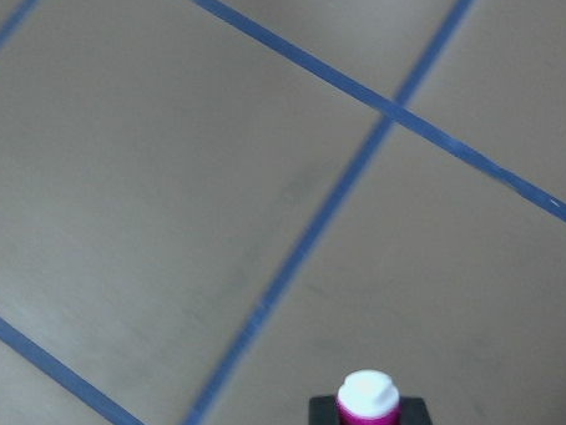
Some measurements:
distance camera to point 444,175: 345 millimeters
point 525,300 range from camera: 322 millimeters
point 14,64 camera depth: 392 millimeters
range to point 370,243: 340 millimeters
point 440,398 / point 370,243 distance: 95 millimeters
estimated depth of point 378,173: 349 millimeters
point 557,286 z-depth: 322 millimeters
